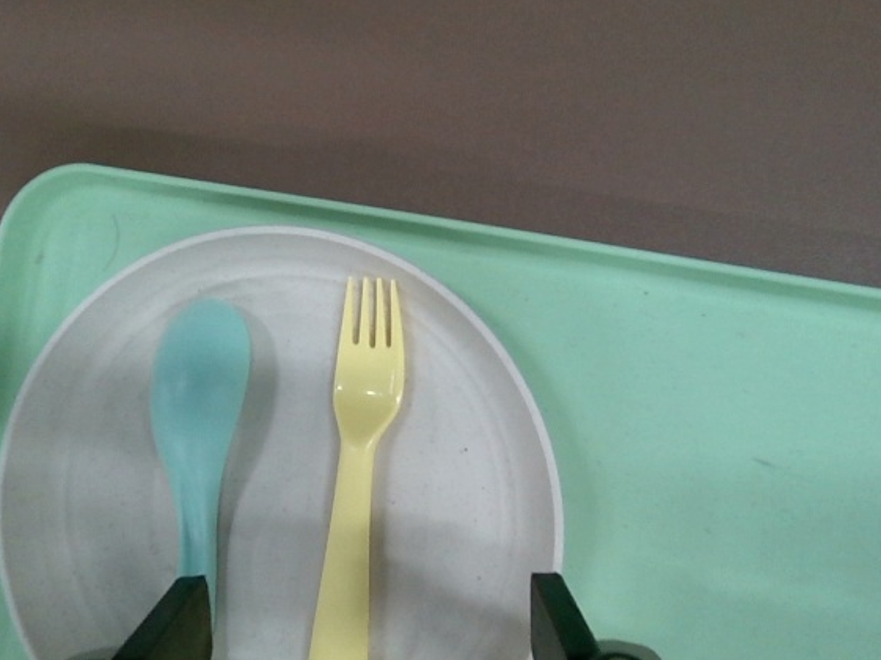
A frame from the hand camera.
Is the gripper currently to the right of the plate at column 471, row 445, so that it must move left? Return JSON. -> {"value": false}
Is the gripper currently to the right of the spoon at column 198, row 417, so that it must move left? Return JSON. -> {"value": true}
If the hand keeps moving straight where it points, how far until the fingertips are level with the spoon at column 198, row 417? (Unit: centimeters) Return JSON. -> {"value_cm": 5.3}
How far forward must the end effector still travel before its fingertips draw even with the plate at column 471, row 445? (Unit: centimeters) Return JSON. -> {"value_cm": 5.5}
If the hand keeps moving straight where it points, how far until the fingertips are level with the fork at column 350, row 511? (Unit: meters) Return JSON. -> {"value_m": 0.053}
